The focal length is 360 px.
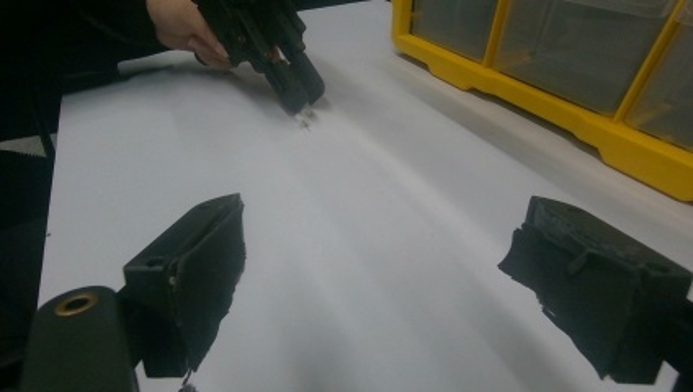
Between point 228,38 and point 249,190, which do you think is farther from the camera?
point 228,38

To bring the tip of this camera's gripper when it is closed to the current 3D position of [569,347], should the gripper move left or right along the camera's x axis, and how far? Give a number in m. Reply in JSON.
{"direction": "right", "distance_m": 0.086}

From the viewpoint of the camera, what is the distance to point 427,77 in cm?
37.2

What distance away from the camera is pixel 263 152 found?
26.9cm

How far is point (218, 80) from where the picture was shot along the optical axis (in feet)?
1.226

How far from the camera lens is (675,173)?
0.216 meters

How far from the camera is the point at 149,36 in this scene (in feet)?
1.139

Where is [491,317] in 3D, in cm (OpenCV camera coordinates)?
(6.7, 5.6, 16.2)

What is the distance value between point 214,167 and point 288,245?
9.8 cm

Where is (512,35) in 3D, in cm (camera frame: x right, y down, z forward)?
(14.0, -13.5, 29.6)

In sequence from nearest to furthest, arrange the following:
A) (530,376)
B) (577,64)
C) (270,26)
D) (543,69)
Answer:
(530,376)
(577,64)
(543,69)
(270,26)

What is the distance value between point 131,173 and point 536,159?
29.2cm

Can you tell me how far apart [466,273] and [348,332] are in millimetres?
68

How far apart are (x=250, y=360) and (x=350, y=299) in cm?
5.1

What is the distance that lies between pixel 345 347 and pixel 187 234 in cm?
10.2

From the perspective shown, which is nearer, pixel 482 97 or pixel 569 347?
pixel 569 347

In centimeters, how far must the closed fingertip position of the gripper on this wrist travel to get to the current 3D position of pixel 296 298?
8.1

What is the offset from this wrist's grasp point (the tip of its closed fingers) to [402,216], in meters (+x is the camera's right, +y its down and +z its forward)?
(0.026, 0.006, 0.102)

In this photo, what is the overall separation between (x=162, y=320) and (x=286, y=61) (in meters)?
0.283

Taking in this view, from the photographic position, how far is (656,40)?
0.701 ft

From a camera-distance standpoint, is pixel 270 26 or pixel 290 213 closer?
pixel 290 213

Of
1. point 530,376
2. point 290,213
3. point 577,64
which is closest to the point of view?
point 530,376

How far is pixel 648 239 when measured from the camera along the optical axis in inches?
7.76

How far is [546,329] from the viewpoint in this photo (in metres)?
0.157

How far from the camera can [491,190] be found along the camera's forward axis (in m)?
0.231

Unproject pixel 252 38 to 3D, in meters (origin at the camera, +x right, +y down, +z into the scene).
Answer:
(-0.072, -0.122, 0.274)

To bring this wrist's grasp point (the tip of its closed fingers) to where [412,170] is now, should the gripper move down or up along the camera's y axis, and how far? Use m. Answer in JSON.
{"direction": "up", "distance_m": 0.024}
